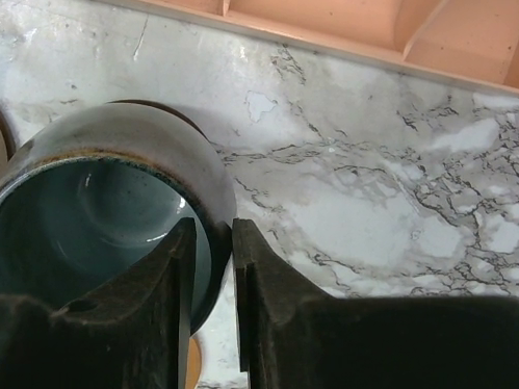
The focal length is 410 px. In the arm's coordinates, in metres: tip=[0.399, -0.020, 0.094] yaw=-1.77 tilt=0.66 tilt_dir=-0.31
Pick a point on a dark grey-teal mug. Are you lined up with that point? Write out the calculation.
Dark grey-teal mug: at (91, 193)
Where the gripper would land if lowered straight down: (214, 224)
Gap right in the image ≈ -0.057 m
Gap up in the image ≈ -0.002 m
Image right, in the arm's axes = (cos(yaw), sin(yaw)) = (cos(-1.77), sin(-1.77)) = (-0.198, -0.980)
Image up, in the arm's axes = (-sin(yaw), cos(yaw)) = (0.980, -0.198)
Move = gap right × image right + gap up × image up = -0.057 × (-0.198, -0.980) + (-0.002) × (0.980, -0.198) = (0.009, 0.056) m
Goal = tip + move = (0.399, -0.020) + (0.009, 0.056) = (0.408, 0.036) m
Distance to move = √(0.009² + 0.056²) = 0.057 m
Lined up (within 0.02 m)? 0.057 ≥ 0.02, so no
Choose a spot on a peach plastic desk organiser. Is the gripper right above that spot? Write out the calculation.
Peach plastic desk organiser: at (363, 5)
Where the gripper would land if lowered straight down: (214, 224)
Gap right in the image ≈ 0.071 m
Gap up in the image ≈ 0.084 m
Image right, in the arm's axes = (cos(yaw), sin(yaw)) = (cos(-1.77), sin(-1.77)) = (-0.198, -0.980)
Image up, in the arm's axes = (-sin(yaw), cos(yaw)) = (0.980, -0.198)
Move = gap right × image right + gap up × image up = 0.071 × (-0.198, -0.980) + 0.084 × (0.980, -0.198) = (0.068, -0.086) m
Goal = tip + move = (0.399, -0.020) + (0.068, -0.086) = (0.467, -0.106) m
Distance to move = √(0.068² + (-0.086)²) = 0.110 m
Lined up (within 0.02 m)? 0.110 ≥ 0.02, so no
